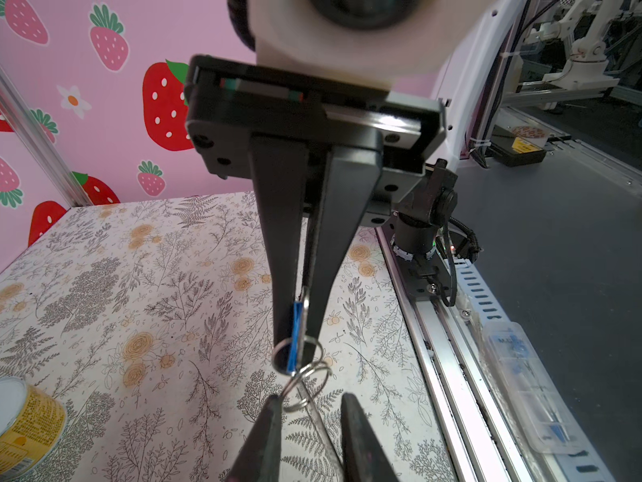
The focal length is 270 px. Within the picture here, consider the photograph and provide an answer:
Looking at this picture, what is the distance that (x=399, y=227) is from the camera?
0.42 meters

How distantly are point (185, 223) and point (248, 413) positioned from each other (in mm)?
406

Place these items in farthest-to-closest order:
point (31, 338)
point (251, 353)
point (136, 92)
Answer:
point (136, 92) > point (31, 338) > point (251, 353)

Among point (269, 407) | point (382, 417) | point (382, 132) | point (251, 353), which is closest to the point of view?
point (269, 407)

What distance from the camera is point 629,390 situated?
0.29 meters

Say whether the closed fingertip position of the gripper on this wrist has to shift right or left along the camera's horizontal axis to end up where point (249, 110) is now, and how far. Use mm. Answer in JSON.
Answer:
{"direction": "left", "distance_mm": 21}

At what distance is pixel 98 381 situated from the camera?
0.32 meters

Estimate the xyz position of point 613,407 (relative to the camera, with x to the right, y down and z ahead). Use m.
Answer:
(0.302, 0.160, 0.279)

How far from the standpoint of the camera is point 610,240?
45.4cm

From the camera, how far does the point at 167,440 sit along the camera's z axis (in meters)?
0.27

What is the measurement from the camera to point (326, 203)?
9.6cm

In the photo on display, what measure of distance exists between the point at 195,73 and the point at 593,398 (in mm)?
438

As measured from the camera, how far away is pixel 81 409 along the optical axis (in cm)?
30.0

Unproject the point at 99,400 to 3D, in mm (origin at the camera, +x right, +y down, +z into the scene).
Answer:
(-266, 179, 306)

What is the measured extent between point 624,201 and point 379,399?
0.61 m

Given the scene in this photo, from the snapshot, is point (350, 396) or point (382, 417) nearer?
point (350, 396)

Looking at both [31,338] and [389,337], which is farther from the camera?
[31,338]

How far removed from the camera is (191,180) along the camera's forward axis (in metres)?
0.69

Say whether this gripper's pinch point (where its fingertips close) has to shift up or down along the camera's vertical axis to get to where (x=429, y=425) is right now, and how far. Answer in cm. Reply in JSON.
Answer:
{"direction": "down", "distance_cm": 12.4}

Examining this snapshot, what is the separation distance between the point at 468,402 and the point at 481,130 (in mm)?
579

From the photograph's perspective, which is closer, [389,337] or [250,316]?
[389,337]

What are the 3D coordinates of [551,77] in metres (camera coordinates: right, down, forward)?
(0.821, -0.543, 1.014)

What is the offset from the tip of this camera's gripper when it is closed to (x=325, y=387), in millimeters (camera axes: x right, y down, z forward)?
(8, 104, 214)

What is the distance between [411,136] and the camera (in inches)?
4.43

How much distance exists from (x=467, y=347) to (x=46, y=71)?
34.55 inches

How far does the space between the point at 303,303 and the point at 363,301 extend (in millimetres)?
312

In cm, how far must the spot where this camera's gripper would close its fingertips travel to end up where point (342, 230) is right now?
6.0
